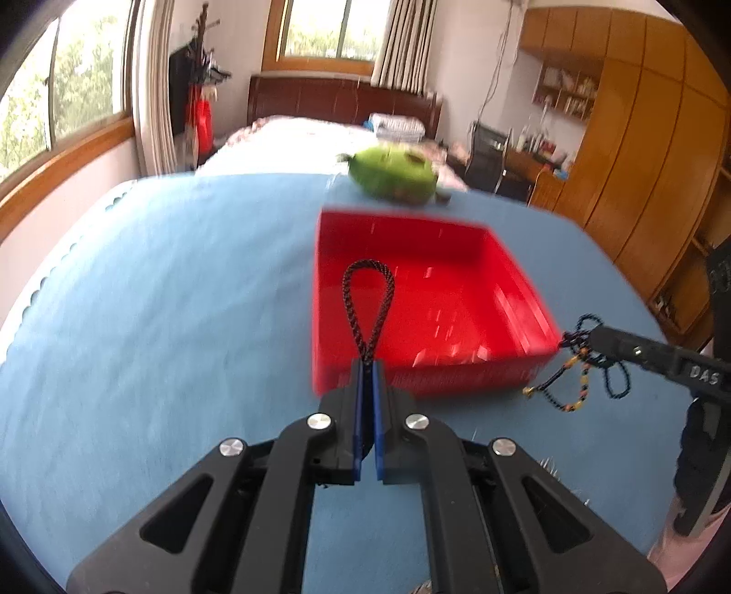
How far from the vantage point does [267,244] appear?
1.219 feet

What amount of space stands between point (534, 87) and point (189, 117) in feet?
11.04

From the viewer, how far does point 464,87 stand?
2066 mm

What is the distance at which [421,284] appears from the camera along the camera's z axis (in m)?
0.36

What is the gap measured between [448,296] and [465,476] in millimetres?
316

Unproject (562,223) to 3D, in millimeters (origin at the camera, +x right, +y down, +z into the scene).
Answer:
(610, -239, 693)

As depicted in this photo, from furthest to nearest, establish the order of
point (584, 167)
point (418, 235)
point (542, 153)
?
point (542, 153) → point (584, 167) → point (418, 235)

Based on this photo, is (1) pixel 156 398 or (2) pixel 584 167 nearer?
(1) pixel 156 398

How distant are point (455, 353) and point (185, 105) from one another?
7.741 ft

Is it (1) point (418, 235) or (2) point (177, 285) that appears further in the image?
(1) point (418, 235)

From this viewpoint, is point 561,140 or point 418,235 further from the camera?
point 561,140

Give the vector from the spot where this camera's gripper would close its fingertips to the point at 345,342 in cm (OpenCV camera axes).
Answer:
(-2.1, 0.7, 14.7)

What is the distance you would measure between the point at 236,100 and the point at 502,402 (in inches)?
112.30

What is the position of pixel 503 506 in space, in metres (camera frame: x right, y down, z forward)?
(0.032, 0.048, 0.046)

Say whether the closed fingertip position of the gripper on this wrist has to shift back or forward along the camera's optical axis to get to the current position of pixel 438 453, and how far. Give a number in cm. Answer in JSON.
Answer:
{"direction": "back", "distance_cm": 6.9}

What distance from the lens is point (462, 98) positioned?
84.80 inches

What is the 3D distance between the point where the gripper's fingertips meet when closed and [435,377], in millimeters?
97

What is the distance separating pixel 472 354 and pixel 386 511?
0.19 metres

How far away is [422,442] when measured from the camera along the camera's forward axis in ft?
0.22

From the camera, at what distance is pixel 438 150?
2150 mm

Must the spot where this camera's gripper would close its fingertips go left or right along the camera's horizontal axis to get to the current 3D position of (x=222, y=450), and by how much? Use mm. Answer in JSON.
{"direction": "left", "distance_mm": 38}

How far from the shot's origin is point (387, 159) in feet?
1.55

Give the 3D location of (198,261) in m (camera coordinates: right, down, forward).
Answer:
(-0.227, -0.053, 0.328)

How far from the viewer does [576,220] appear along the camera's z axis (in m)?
1.58

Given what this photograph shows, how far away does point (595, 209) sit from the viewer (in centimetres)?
138.0

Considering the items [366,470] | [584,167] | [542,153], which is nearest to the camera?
[366,470]

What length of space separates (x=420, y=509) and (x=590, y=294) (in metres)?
0.52
